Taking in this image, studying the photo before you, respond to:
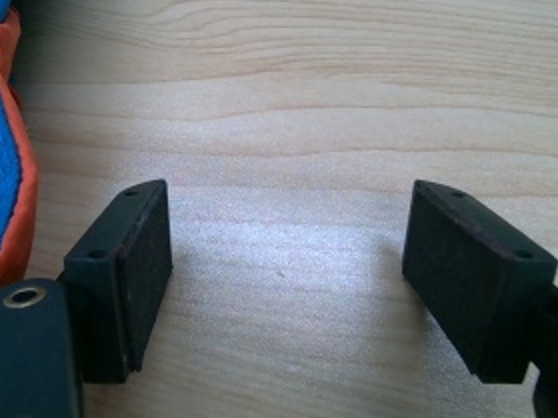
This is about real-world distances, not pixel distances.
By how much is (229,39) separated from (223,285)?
8.6 cm

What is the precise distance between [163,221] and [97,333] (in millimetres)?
29

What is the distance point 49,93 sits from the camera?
0.131 meters

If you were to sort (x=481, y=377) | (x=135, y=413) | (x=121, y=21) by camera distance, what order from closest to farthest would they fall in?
(x=481, y=377)
(x=135, y=413)
(x=121, y=21)

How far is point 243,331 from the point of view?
10.5 cm

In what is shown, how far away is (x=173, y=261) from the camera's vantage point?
0.111 metres

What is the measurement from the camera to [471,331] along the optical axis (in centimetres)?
7.6

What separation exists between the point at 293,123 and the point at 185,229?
46mm

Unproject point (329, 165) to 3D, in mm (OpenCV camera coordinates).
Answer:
(14, -13, 127)

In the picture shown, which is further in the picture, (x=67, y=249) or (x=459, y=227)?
(x=67, y=249)

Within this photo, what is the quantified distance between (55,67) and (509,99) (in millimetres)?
148

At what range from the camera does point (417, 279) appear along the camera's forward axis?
0.338 ft

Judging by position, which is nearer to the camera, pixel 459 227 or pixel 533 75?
pixel 459 227

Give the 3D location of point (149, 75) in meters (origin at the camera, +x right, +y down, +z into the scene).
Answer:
(-0.042, -0.043, 0.137)

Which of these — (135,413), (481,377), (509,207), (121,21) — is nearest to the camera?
(481,377)

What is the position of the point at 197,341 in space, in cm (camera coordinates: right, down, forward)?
(-2.0, 3.1, 10.3)

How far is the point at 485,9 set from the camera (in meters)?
0.162

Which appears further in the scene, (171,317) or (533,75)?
(533,75)

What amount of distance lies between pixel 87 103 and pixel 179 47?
0.119 feet

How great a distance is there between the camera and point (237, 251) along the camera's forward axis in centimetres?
11.3

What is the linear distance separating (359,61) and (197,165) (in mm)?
66

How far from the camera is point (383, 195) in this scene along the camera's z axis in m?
0.124

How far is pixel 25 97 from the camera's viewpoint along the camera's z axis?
130mm
